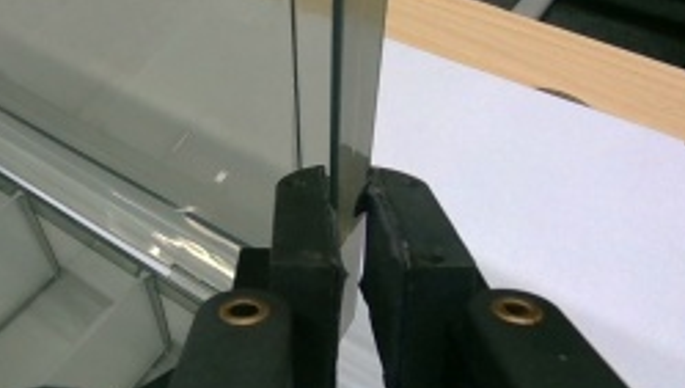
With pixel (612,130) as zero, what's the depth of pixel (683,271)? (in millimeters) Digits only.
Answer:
-45
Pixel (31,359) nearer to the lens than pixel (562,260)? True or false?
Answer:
true
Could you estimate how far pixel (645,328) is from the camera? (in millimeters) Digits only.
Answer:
200
